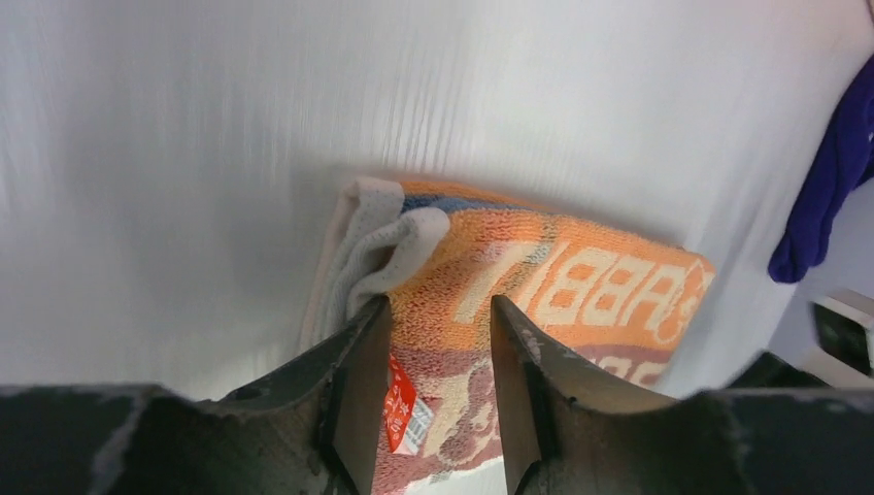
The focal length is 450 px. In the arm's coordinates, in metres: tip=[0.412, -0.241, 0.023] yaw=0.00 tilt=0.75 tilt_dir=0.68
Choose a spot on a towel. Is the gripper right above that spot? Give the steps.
Towel: at (465, 244)
Where the gripper would land: (438, 304)
Offset right in the image ≈ 0.007 m
Offset up in the image ≈ 0.021 m
Image right, in the arm's axes = (cos(yaw), sin(yaw)) = (cos(0.00), sin(0.00)) = (1.000, 0.000)
Image up, in the arm's axes = (-sin(yaw), cos(yaw)) = (0.000, 1.000)
Move = offset right * image right + offset up * image up = 0.007 * (1.000, 0.000) + 0.021 * (0.000, 1.000) = (0.007, 0.021) m
Target = tip + move = (0.412, -0.241) + (0.007, 0.021) = (0.419, -0.220) m
Length of the move = sqrt(0.007^2 + 0.021^2) = 0.022 m
Lined up (within 0.02 m)? 0.022 >= 0.02, so no
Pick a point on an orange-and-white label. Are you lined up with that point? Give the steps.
Orange-and-white label: at (408, 415)
Where the gripper would land: (438, 304)
Offset right in the image ≈ -0.014 m
Offset up in the image ≈ -0.041 m
Image right, in the arm's axes = (cos(yaw), sin(yaw)) = (cos(0.00), sin(0.00)) = (1.000, 0.000)
Image up, in the arm's axes = (-sin(yaw), cos(yaw)) = (0.000, 1.000)
Move = offset right * image right + offset up * image up = -0.014 * (1.000, 0.000) + (-0.041) * (0.000, 1.000) = (-0.014, -0.041) m
Target = tip + move = (0.412, -0.241) + (-0.014, -0.041) = (0.398, -0.282) m
Length of the move = sqrt((-0.014)^2 + (-0.041)^2) = 0.043 m
Lined up (within 0.02 m)? 0.043 >= 0.02, so no
